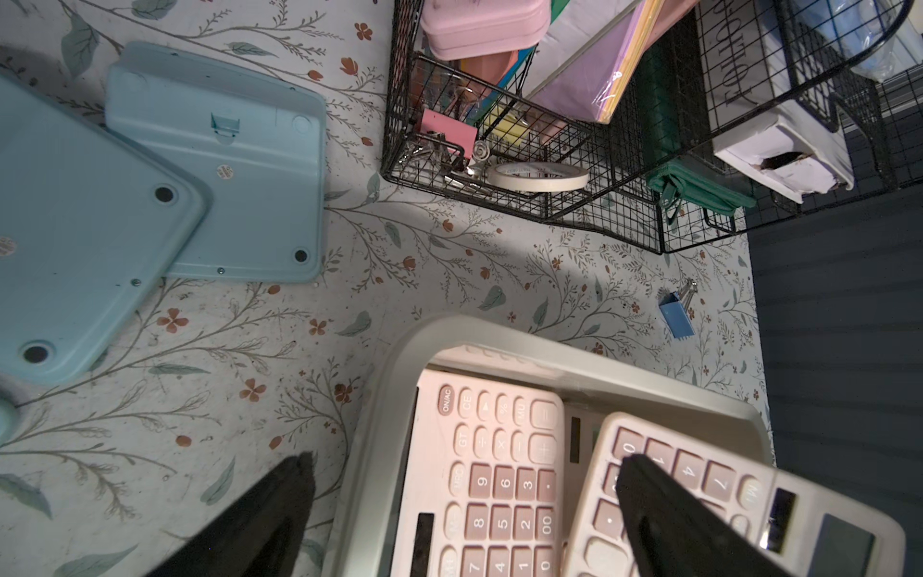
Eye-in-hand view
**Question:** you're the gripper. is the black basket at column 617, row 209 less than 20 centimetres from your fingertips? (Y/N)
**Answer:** N

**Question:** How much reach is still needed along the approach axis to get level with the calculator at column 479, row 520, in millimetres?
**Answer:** I'd say 53 millimetres.

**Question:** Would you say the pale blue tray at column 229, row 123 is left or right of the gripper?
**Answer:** Left, as far as I can tell.

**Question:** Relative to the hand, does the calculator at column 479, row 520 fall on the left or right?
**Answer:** Right, that's it.

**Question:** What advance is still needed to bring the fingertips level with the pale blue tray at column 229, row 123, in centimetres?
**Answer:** I'd say 16.4 centimetres.

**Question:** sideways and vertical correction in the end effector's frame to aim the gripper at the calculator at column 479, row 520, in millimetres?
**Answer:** To center the calculator at column 479, row 520 on the tool axis, the gripper moves 11 millimetres to the right and 117 millimetres down.

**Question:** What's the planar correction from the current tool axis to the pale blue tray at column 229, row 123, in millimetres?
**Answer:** Shift 146 millimetres to the left and 83 millimetres up.

